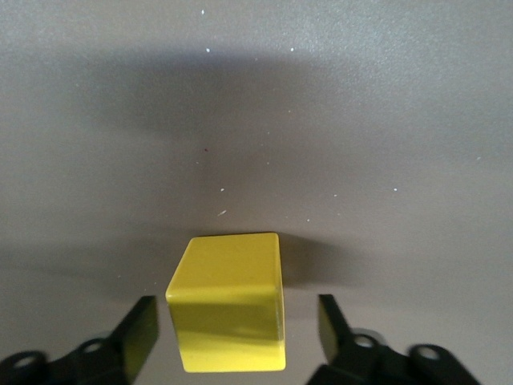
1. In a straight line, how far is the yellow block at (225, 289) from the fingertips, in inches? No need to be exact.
1 inch
